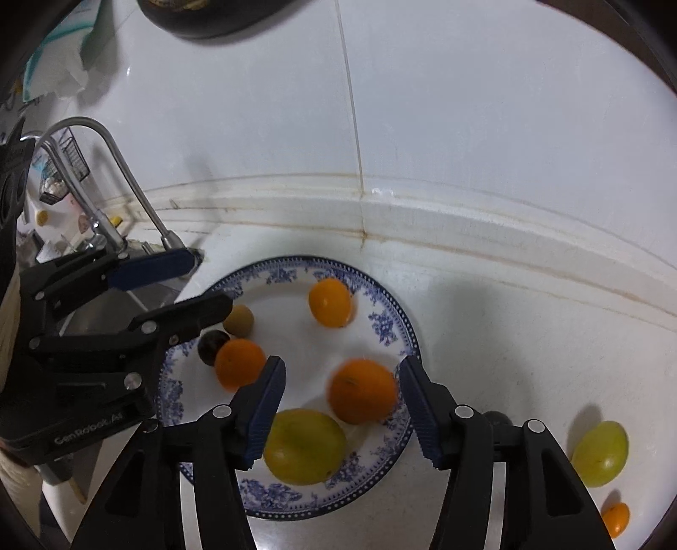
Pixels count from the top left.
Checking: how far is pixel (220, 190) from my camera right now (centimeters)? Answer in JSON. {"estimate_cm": 30}
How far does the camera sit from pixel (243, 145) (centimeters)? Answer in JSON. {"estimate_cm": 24}
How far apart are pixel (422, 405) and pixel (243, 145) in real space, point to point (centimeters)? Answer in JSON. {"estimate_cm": 29}
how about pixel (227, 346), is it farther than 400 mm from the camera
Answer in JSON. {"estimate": false}
